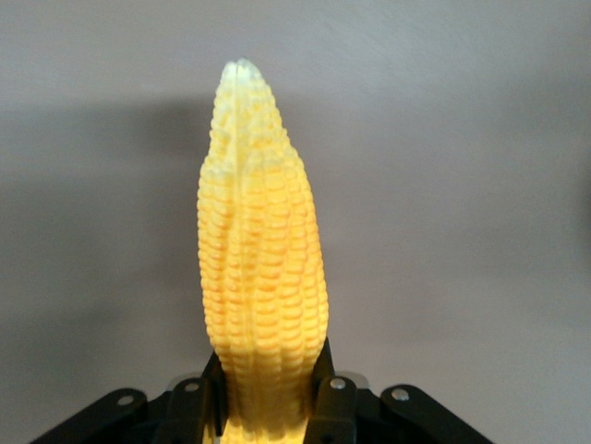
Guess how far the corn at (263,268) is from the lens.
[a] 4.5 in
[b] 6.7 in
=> a
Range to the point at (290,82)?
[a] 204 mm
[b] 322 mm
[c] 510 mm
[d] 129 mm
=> a
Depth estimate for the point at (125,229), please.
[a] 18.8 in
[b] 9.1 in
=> b
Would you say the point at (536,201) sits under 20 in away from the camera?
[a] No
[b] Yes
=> b
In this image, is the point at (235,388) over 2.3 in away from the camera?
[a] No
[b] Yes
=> b
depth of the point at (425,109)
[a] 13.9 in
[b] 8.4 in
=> b
